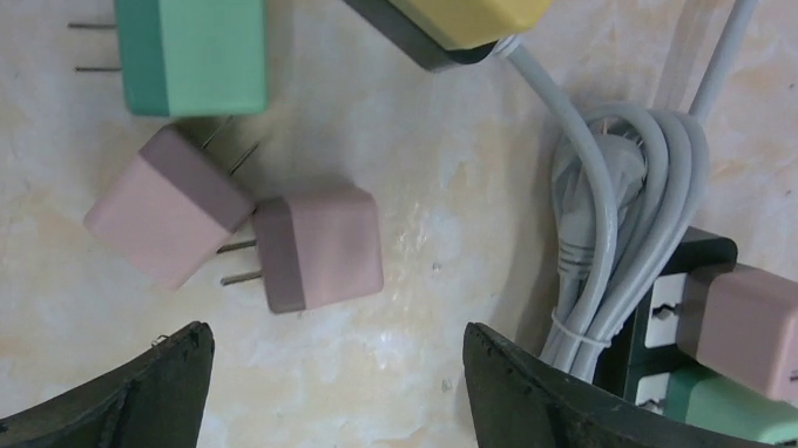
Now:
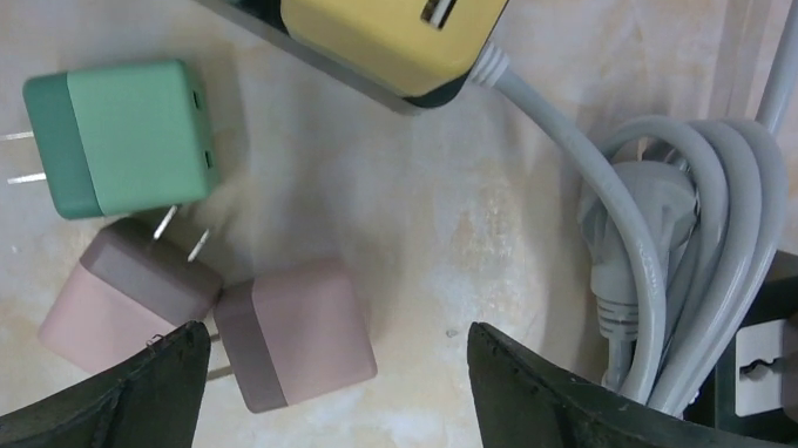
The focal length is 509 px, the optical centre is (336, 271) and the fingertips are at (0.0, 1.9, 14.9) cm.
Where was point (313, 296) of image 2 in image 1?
[344, 215]
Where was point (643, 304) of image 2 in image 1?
[599, 249]
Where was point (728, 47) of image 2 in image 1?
[672, 58]
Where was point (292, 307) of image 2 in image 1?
[324, 223]
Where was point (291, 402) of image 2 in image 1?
[309, 306]
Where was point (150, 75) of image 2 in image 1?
out of view
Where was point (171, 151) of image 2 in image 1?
[241, 65]
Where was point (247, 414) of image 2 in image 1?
[262, 318]
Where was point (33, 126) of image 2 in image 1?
[117, 16]
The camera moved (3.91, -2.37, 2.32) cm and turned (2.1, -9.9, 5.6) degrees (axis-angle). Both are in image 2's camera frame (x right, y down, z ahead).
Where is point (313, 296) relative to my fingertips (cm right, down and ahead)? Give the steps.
Match in image 1: (344, 215)
Lens distortion: small
Corrected for the turn = (344, 215) rotated by (-2.1, 9.9, -5.6) degrees = (428, 228)
Disparity in x = 428 - 313 = 115 px
Pixels from centre = 428 - 336 = 92 px
Depth = (focal length * move right - pixels from centre * move ahead) / disparity = (509 * 3.91 - 92 * 2.32) / 115 = (1990.19 - 213.44) / 115 = 1776.75 / 115 = 15.4 cm
Right of the camera = (x - centre x) * depth / focal length = (313 - 336) * 15.4 / 509 = -0.7 cm
Down from the camera = (y - centre y) * depth / focal length = (296 - 271) * 15.4 / 509 = 0.8 cm
From the fingertips = (right, down, depth) - fingertips = (-0.7, 0.8, 15.4) - (0.0, 1.9, 14.9) = (-0.7, -1.1, 0.5) cm
Between the fingers? maybe
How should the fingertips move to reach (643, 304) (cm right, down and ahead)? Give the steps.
Match in image 1: (599, 249)
Lens distortion: small
Corrected for the turn = (599, 249) rotated by (-2.1, 9.9, -5.6) degrees = (719, 233)
Disparity in x = 719 - 643 = 76 px
Pixels from centre = 719 - 336 = 383 px
Depth = (focal length * move right - pixels from centre * move ahead) / disparity = (509 * 3.91 - 383 * 2.32) / 76 = (1990.19 - 888.56) / 76 = 1101.63 / 76 = 14.5 cm
Right of the camera = (x - centre x) * depth / focal length = (643 - 336) * 14.5 / 509 = 8.7 cm
Down from the camera = (y - centre y) * depth / focal length = (304 - 271) * 14.5 / 509 = 0.9 cm
From the fingertips = (right, down, depth) - fingertips = (8.7, 0.9, 14.5) - (0.0, 1.9, 14.9) = (8.7, -1.0, -0.4) cm
Between the fingers? no
